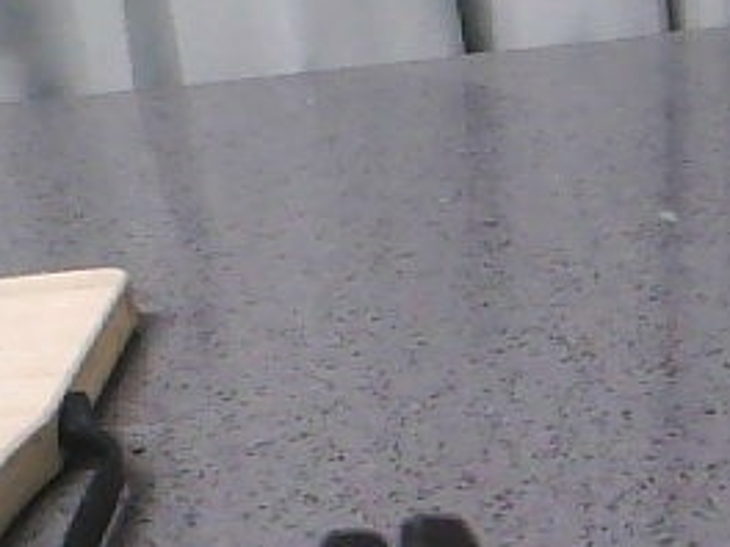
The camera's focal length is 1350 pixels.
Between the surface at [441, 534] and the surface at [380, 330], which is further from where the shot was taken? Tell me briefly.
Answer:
Looks like the surface at [380, 330].
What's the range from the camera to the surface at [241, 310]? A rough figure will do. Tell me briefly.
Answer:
Close to 0.44 metres.
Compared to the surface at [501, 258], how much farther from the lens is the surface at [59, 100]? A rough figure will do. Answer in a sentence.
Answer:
The surface at [59, 100] is 0.29 metres farther back.
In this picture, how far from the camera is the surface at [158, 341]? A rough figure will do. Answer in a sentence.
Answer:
I'd estimate 0.43 metres.
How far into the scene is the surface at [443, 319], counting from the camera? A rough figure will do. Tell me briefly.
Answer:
0.41 metres.
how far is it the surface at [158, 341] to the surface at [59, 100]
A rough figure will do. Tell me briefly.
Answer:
Close to 0.35 metres.
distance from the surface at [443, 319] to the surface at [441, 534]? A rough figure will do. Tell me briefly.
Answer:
Roughly 0.30 metres.
